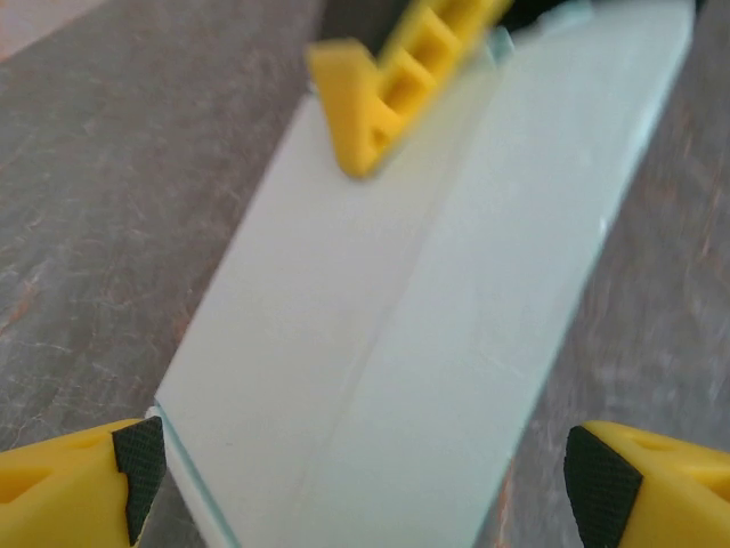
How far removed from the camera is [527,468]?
0.611ft

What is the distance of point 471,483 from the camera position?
0.272ft

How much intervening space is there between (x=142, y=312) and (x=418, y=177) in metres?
0.187

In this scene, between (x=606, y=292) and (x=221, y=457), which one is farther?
(x=606, y=292)

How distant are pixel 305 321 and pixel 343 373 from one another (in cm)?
2.2

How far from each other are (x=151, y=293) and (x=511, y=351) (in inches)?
8.57

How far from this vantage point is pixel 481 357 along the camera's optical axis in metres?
0.090

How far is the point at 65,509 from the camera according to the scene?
6.5 cm

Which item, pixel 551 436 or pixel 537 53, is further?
pixel 551 436

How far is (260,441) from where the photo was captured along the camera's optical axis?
119mm

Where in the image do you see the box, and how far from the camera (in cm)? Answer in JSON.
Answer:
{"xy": [399, 321], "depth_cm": 10.7}

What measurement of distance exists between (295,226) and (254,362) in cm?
4.6

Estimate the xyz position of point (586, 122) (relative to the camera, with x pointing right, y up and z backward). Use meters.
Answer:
(0.048, 0.032, -0.094)

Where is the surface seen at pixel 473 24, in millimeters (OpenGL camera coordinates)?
(29, 63, -112)

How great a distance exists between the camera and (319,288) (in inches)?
5.07

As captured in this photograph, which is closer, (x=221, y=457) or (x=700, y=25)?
(x=221, y=457)

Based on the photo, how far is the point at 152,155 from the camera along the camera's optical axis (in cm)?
31.4

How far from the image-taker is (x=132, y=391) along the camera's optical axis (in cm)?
21.8
